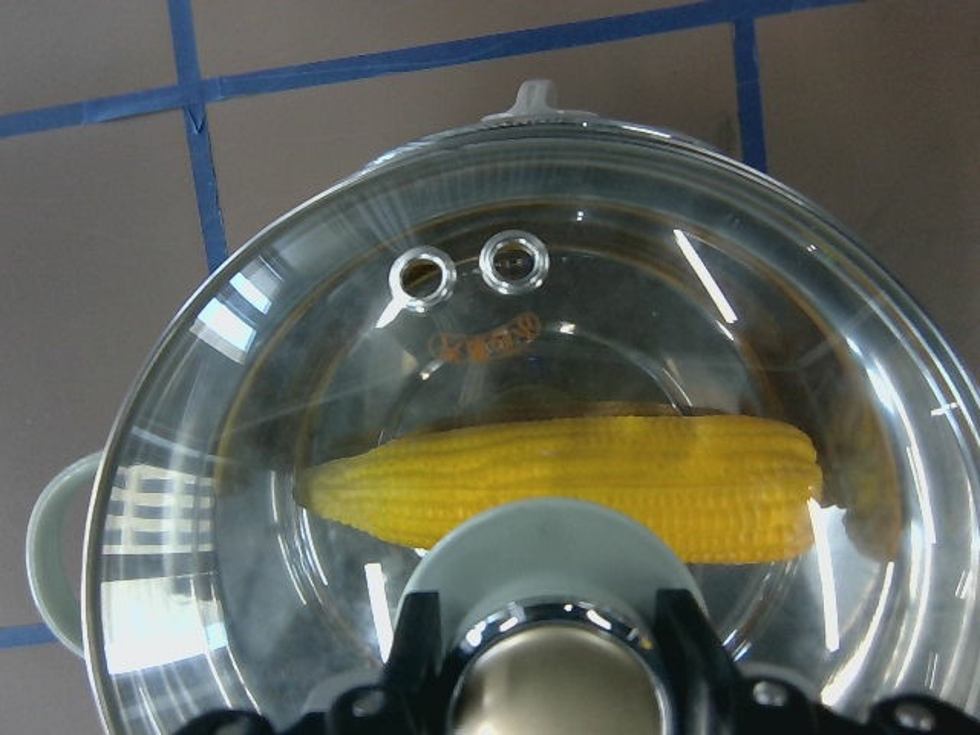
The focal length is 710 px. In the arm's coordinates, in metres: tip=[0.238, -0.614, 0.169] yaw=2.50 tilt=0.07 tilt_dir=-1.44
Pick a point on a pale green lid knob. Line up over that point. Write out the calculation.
Pale green lid knob: at (536, 559)
Spot straight below the gripper: (547, 628)
Offset right in the picture ≈ -0.003 m
Offset up in the picture ≈ 0.020 m
Picture right, in the arm's axes = (cos(yaw), sin(yaw)) = (cos(2.50), sin(2.50)) = (-0.801, 0.598)
Picture up, in the arm's axes = (-sin(yaw), cos(yaw)) = (-0.598, -0.801)
Move = offset right · picture right + offset up · picture up = -0.003 · (-0.801, 0.598) + 0.020 · (-0.598, -0.801) = (-0.010, -0.018) m
New position = tip + move = (0.238, -0.614) + (-0.010, -0.018) = (0.228, -0.632) m
Distance to move = √((-0.010)² + (-0.018)²) = 0.021 m
Lined up before the move (within 0.02 m)? 0.021 ≥ 0.02, so no
